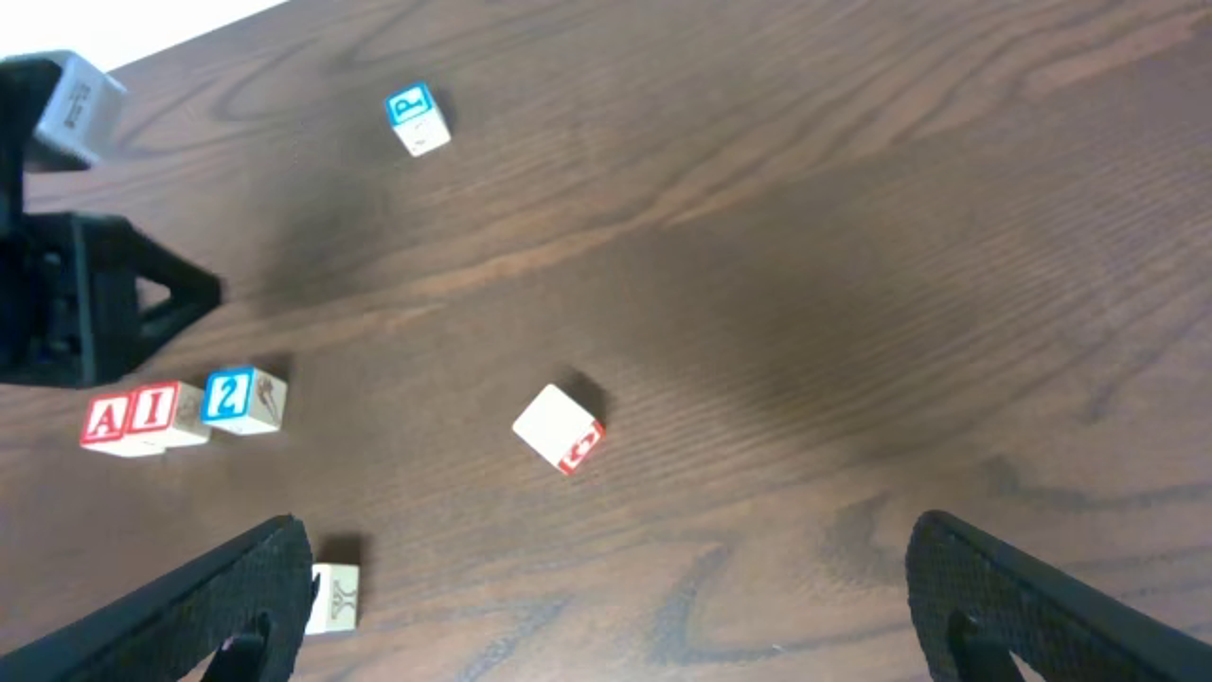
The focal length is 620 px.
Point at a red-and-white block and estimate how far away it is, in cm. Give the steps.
Pixel: (557, 427)
Opposite edges: (531, 405), (587, 453)
Apparent span = sqrt((587 - 531)**2 + (453 - 405)**2) = 74 px
Physical span ~ 3.7 cm
Distance = focal length * physical span / apparent span = 620 * 3.7 / 74 = 31.0 cm
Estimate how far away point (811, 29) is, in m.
0.404
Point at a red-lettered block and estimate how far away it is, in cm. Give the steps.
Pixel: (106, 438)
Opposite edges: (122, 394), (122, 455)
Apparent span = 455 - 394 = 61 px
Physical span ~ 3.6 cm
Distance = focal length * physical span / apparent span = 620 * 3.6 / 61 = 36.6 cm
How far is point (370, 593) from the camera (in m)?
0.315
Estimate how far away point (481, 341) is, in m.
0.359
